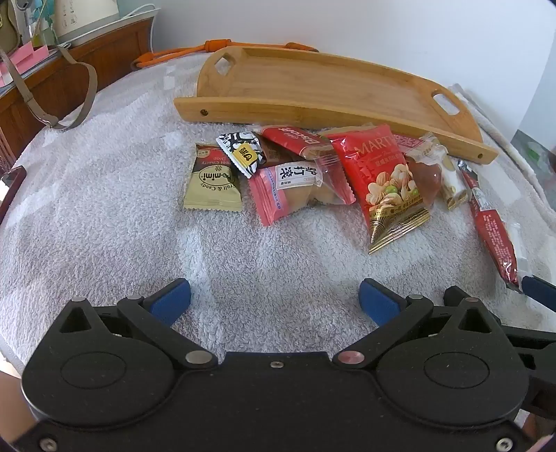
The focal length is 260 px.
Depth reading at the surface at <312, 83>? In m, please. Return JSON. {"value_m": 0.315}
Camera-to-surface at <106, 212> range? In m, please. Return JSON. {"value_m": 0.178}
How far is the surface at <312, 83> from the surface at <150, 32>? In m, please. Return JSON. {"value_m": 0.600}
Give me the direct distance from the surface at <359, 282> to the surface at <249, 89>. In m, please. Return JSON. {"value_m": 0.250}
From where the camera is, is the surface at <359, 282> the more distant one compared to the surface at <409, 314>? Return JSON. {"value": true}
